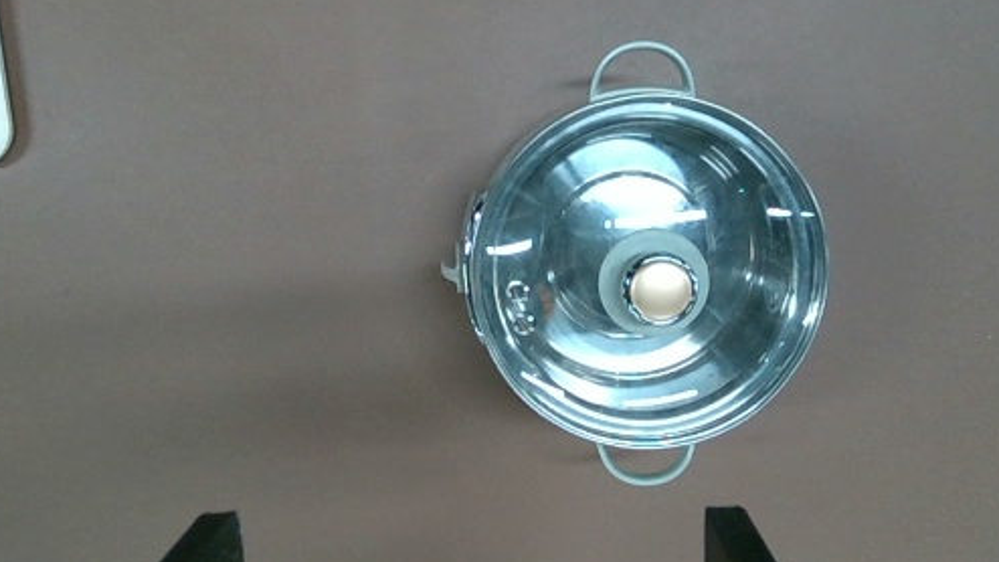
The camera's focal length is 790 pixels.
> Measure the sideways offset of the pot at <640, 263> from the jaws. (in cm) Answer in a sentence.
Laterally, the pot at <640, 263> lies away from the gripper tips by 8.4 cm to the right.
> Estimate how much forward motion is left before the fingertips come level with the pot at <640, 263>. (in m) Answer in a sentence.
The forward offset of the pot at <640, 263> from the gripper's fingertips along the gripper's axis is 0.323 m.
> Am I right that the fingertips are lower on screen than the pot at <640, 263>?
Yes.
